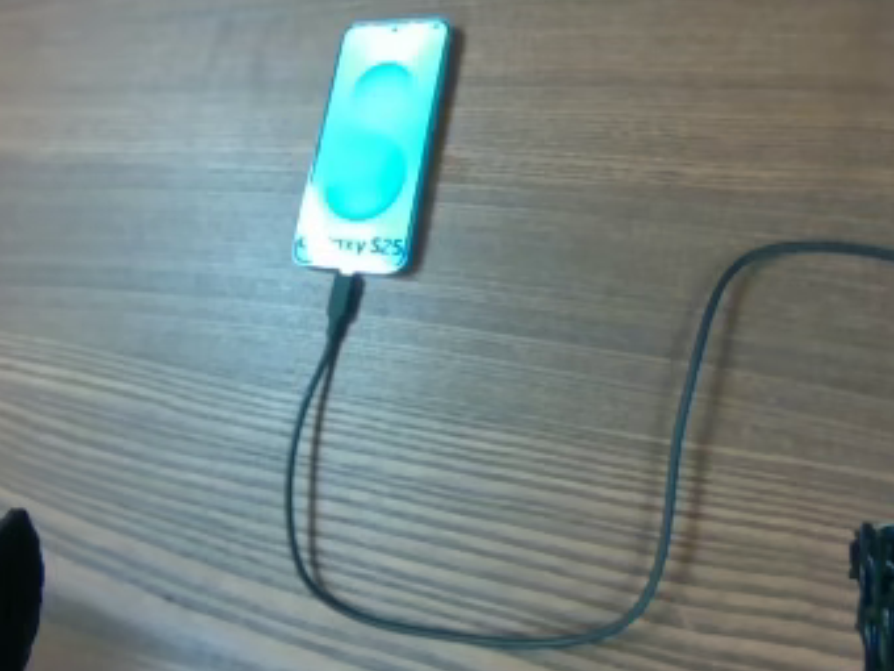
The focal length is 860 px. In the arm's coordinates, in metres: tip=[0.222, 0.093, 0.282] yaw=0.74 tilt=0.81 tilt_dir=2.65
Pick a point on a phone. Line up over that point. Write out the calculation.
Phone: pixel (358, 219)
Going straight down, the gripper lands at: (686, 546)
Offset right in the picture ≈ -0.155 m
Offset up in the picture ≈ 0.165 m
Picture right, in the arm's axes = (cos(yaw), sin(yaw)) = (cos(0.74), sin(0.74)) = (0.738, 0.674)
Picture up, in the arm's axes = (-sin(yaw), cos(yaw)) = (-0.674, 0.738)
Move = offset right × picture right + offset up × picture up = -0.155 × (0.738, 0.674) + 0.165 × (-0.674, 0.738) = (-0.226, 0.017) m
Target = tip + move = (0.222, 0.093) + (-0.226, 0.017) = (-0.004, 0.110) m
Distance to move = √((-0.226)² + 0.017²) = 0.227 m
Lined up before the move (within 0.02 m)? 0.227 ≥ 0.02, so no
